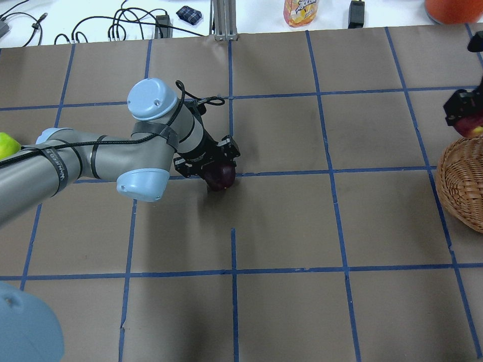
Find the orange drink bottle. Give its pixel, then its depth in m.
(296, 13), 1.146 m
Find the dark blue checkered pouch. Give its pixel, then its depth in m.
(187, 14), 1.211 m
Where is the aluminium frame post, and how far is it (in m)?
(225, 27), 1.026 m
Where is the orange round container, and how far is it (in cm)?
(440, 11), 111.3 cm
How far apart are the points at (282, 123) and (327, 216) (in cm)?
27.7
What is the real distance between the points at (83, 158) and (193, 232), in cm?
34.9
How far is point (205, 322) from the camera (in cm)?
74.3
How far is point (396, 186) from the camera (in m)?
0.847
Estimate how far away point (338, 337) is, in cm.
71.9
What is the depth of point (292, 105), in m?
0.956
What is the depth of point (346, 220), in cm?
82.5
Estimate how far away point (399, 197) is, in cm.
83.5
